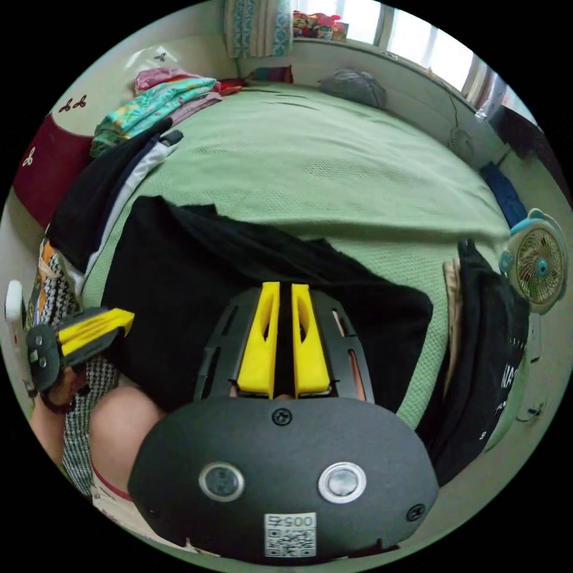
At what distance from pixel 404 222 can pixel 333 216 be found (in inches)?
4.48

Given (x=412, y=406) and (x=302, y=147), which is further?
(x=302, y=147)

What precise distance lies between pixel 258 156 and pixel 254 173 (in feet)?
0.194

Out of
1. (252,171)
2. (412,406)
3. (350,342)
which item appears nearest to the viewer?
(350,342)

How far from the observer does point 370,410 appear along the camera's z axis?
4.5 cm

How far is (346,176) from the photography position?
0.251 meters

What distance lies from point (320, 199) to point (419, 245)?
169mm

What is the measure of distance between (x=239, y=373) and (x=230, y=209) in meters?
0.221

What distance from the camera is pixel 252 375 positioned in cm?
6.3

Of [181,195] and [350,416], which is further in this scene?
[181,195]

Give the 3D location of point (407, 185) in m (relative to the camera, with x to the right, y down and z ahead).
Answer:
(0.248, -0.218, 0.255)

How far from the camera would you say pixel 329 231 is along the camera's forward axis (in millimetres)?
203

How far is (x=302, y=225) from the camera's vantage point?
0.202 meters

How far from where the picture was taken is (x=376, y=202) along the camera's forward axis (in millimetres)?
233

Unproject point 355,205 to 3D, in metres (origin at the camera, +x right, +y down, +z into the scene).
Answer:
(0.104, -0.133, 0.228)

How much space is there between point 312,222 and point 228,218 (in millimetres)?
113

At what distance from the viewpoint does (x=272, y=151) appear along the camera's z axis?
25.8 cm

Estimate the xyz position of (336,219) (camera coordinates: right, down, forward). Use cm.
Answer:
(6.2, -9.2, 20.0)

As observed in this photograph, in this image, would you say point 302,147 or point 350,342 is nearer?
point 350,342

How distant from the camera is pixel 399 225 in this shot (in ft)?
0.652

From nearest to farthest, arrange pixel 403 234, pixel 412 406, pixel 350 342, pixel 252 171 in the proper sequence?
pixel 350 342, pixel 412 406, pixel 403 234, pixel 252 171

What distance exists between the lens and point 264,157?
0.823ft

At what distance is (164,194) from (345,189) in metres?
0.317
